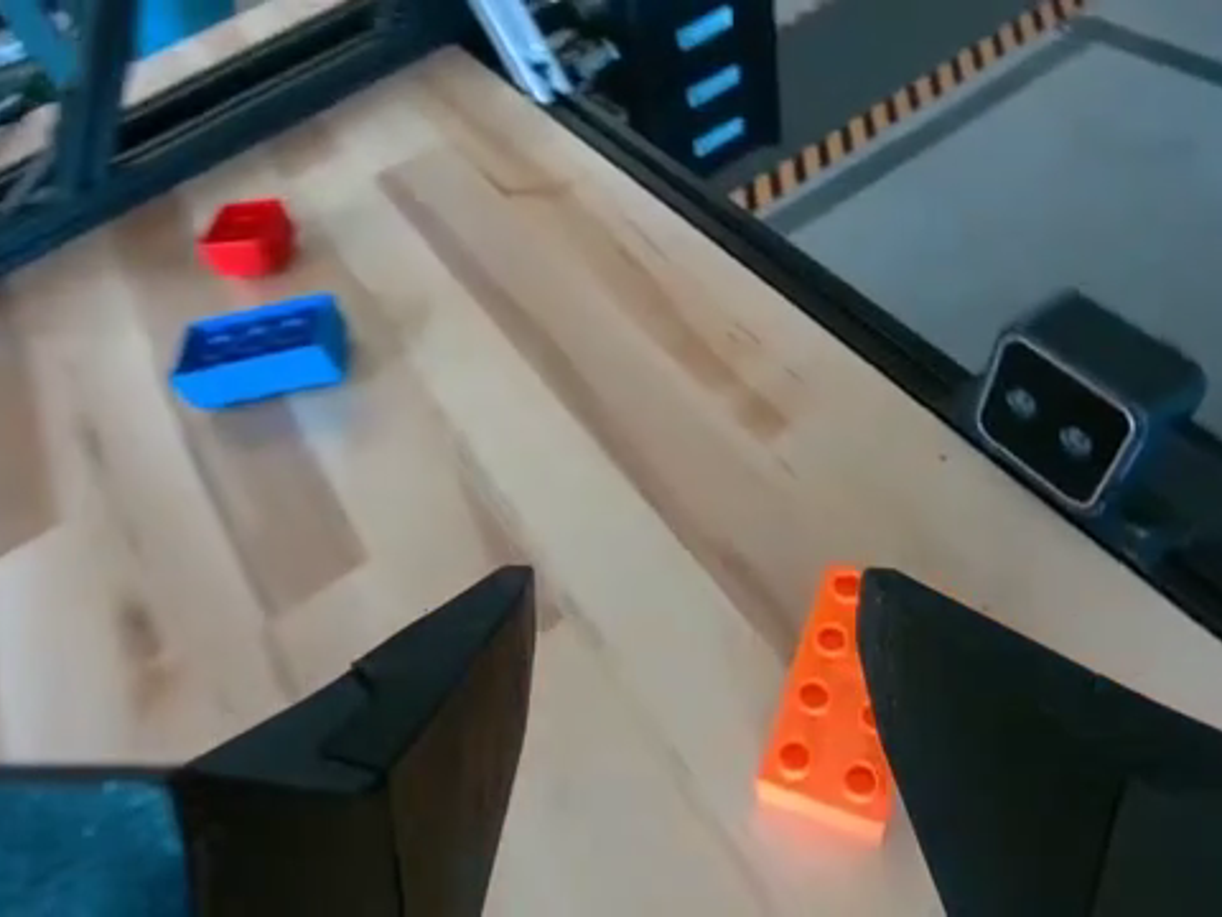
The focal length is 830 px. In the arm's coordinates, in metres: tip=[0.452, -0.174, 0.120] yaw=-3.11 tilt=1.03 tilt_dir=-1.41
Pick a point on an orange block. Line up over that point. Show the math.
Orange block: at (826, 775)
Going straight down, the gripper lands at: (788, 850)
Error right in the picture ≈ 0.012 m
Error up in the picture ≈ 0.015 m
Picture right, in the arm's axes = (cos(yaw), sin(yaw)) = (cos(-3.11), sin(-3.11)) = (-1.000, -0.032)
Picture up, in the arm's axes = (-sin(yaw), cos(yaw)) = (0.032, -1.000)
Move = error right × picture right + error up × picture up = 0.012 × (-1.000, -0.032) + 0.015 × (0.032, -1.000) = (-0.012, -0.015) m
Target = tip + move = (0.452, -0.174) + (-0.012, -0.015) = (0.440, -0.189) m
Length of the move = √((-0.012)² + (-0.015)²) = 0.019 m
Lined up before the move (within 0.02 m)? 0.019 < 0.02, so yes
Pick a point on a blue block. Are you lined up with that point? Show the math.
Blue block: at (266, 352)
Going straight down, the gripper lands at: (788, 850)
Error right in the picture ≈ -0.186 m
Error up in the picture ≈ 0.190 m
Picture right, in the arm's axes = (cos(yaw), sin(yaw)) = (cos(-3.11), sin(-3.11)) = (-1.000, -0.032)
Picture up, in the arm's axes = (-sin(yaw), cos(yaw)) = (0.032, -1.000)
Move = error right × picture right + error up × picture up = -0.186 × (-1.000, -0.032) + 0.190 × (0.032, -1.000) = (0.192, -0.184) m
Target = tip + move = (0.452, -0.174) + (0.192, -0.184) = (0.644, -0.358) m
Length of the move = √(0.192² + (-0.184)²) = 0.266 m
Lined up (within 0.02 m)? 0.266 ≥ 0.02, so no
